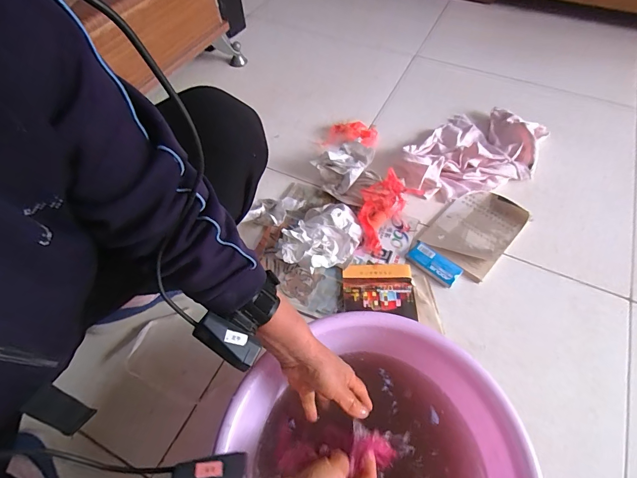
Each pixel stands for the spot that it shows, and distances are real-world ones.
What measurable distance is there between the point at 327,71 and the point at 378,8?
471 millimetres

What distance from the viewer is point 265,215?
2.407 ft

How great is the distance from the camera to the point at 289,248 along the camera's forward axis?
66.2cm

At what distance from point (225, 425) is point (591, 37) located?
55.36 inches

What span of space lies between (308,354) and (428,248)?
38.6 cm

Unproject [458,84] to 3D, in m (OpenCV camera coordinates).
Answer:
(0.397, -0.436, 1.023)

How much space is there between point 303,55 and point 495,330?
1.015 meters

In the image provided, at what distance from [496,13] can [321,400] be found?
1.393 meters

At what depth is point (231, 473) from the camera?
351 millimetres

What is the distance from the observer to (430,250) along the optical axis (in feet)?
2.299

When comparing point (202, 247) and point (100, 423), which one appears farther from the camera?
point (100, 423)

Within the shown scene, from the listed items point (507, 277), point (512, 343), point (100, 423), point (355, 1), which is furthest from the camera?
point (355, 1)

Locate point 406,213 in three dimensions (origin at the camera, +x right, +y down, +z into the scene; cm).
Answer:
(18.6, -5.5, 76.7)

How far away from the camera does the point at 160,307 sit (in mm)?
656

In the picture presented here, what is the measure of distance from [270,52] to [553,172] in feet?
3.052

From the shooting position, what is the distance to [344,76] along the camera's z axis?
1.128m

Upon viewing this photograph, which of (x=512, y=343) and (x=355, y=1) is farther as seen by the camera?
(x=355, y=1)

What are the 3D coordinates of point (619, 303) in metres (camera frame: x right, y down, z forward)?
(0.536, 0.115, 0.643)

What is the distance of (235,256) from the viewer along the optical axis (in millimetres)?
374

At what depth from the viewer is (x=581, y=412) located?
0.561 metres

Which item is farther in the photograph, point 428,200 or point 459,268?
point 428,200

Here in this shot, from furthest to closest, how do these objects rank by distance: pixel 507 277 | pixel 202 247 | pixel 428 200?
pixel 428 200
pixel 507 277
pixel 202 247

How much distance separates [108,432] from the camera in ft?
1.754
